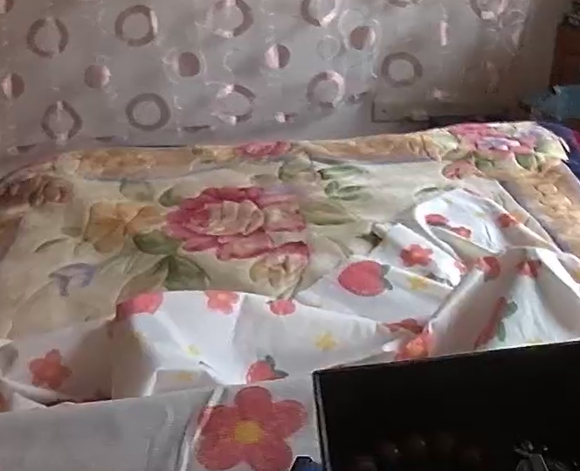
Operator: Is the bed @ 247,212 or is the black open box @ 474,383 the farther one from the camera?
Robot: the bed
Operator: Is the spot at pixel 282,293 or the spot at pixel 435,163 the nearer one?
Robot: the spot at pixel 282,293
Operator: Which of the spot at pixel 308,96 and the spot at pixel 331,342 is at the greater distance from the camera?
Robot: the spot at pixel 308,96
